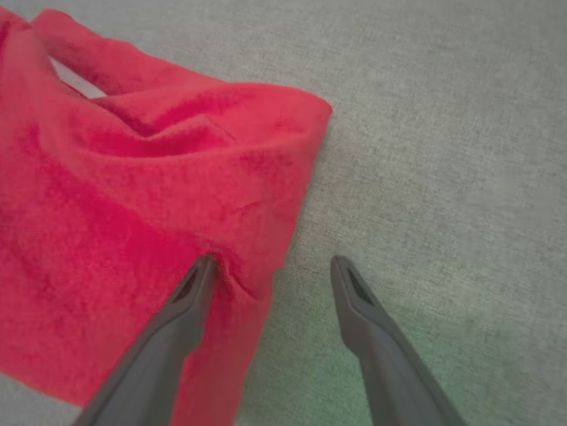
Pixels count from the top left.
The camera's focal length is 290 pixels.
Does the gap between the lens and pixel (342, 298) exceed 5 cm?
Answer:
Yes.
I'd like to know the distance between pixel (342, 298) and pixel (323, 187). (Unit: cm) Round it. Digits only.
Answer:
7
What's the z-distance of pixel (511, 197) from the camera (cm)? Round it. Digits only.
Answer:
14
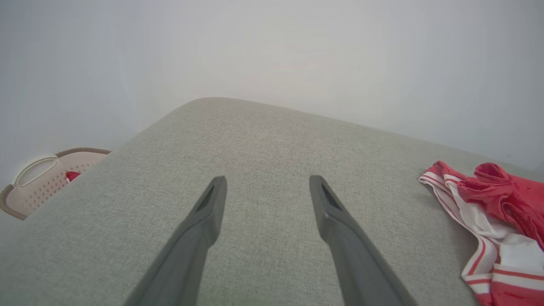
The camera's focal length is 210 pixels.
Does the gap between the lens and the garment at (501, 213) exceed 10 cm?
Answer:
Yes.
I'd like to know the distance between the garment at (501, 213) and the basket at (42, 178). (Unit: cm) Round it. Digits only.
Answer:
91
What's the z-distance of the basket at (42, 178) from the camera (cm)? Round it. Digits only.
Answer:
53
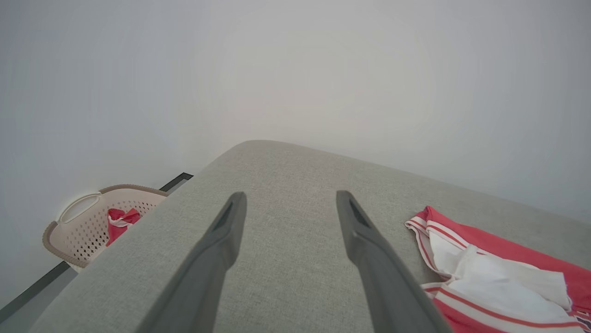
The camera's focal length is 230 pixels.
Does the gap between the lens and the garment at (498, 287) exceed 10 cm?
Answer:
Yes.
I'd like to know the distance between the garment at (498, 287) and the basket at (79, 231). (Unit: cm) Round it. Digits only.
Answer:
85
What's the z-distance of the basket at (79, 231) from the camera (cm)? Round it. Digits only.
Answer:
58
